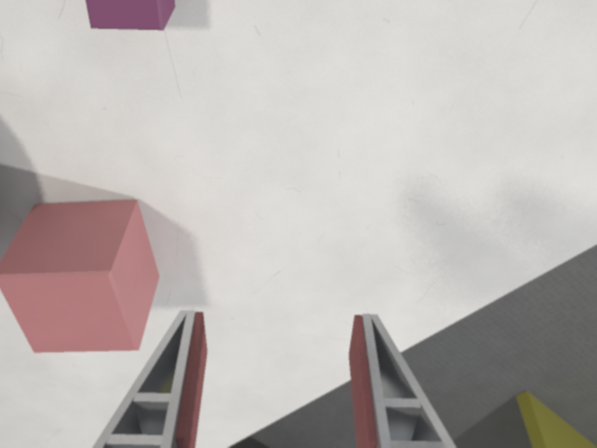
Query: Would the hand remain short of the block at <81, 277> following a 40 mm forward move along its axis?
Result: yes
Query: Would the hand remain short of the cube at <129, 4> following a 200 mm forward move along its axis?
Result: no
Query: Would the hand remain short of the spot at pixel <244, 338> following a 300 mm forward move along its axis?
Result: no
Query: Would the hand remain short of the spot at pixel <328, 207> following a 300 mm forward move along its axis?
Result: no
Query: Would the hand remain short of the spot at pixel <203, 194> following a 300 mm forward move along its axis?
Result: no
Query: Left or right: which way must the jaws travel to line up with the spot at pixel <244, 338>? Reply in plain English.
Result: Looks like left.
Query: distance left right from fingers to the cube at <129, 4> in millimeters? Reply in plain English.
Result: Close to 53 mm to the left.
Query: Lateral shift needed to align the end effector with the block at <81, 277> in millimeters? Reply in plain English.
Result: Estimate: 85 mm to the left.
